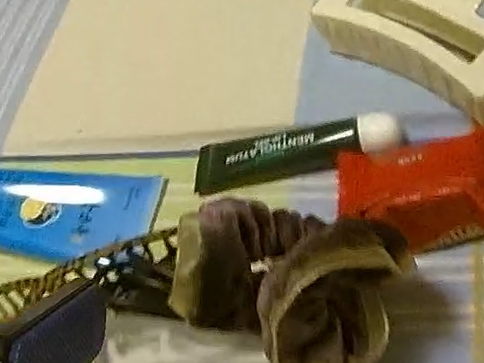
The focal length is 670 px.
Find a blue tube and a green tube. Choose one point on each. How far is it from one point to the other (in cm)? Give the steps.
Blue tube: at (21, 211), depth ≈ 26.2 cm
Green tube: at (290, 150), depth ≈ 25.7 cm
Difference across the image ≈ 11.7 cm
Depth difference = 26.2 - 25.7 = 0.5 cm
Total distance = √(difference across the image² + depth difference²) = √(11.7² + 0.5²) = 11.7 cm
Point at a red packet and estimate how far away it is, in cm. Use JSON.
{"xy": [455, 191], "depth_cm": 20.6}
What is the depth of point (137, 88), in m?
0.305
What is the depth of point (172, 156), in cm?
27.6
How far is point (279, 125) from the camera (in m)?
0.272
